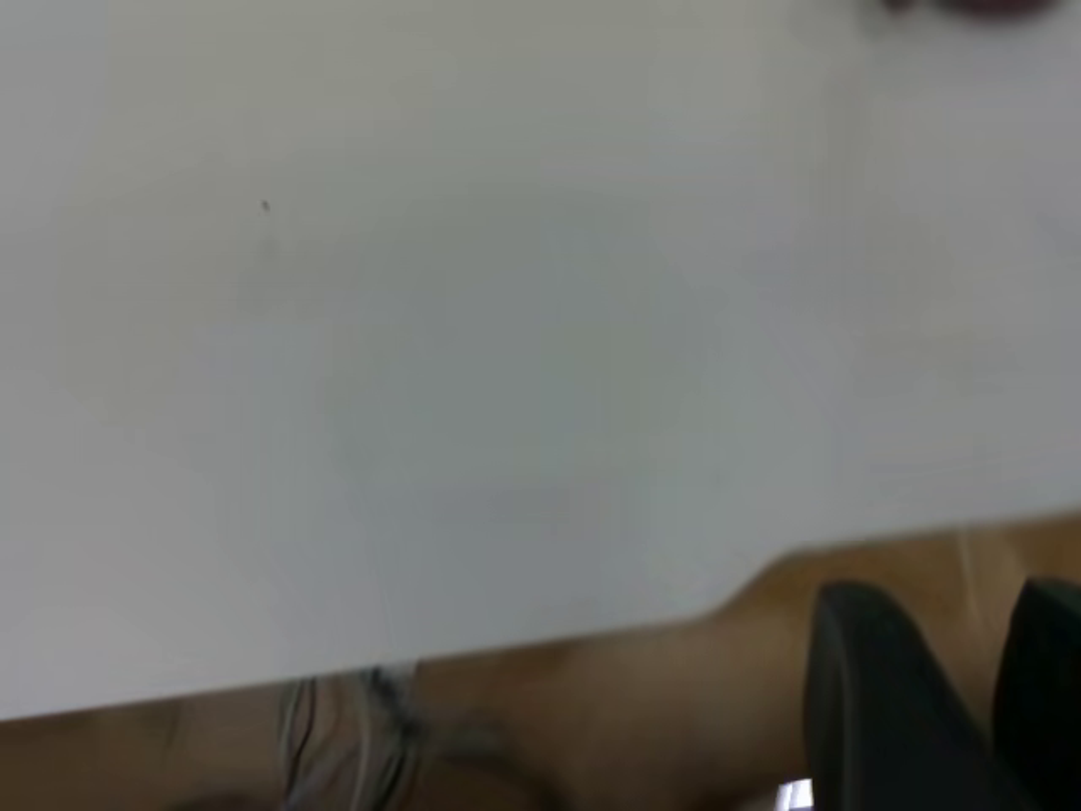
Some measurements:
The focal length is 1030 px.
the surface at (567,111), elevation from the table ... 0.00 m
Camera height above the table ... 0.50 m
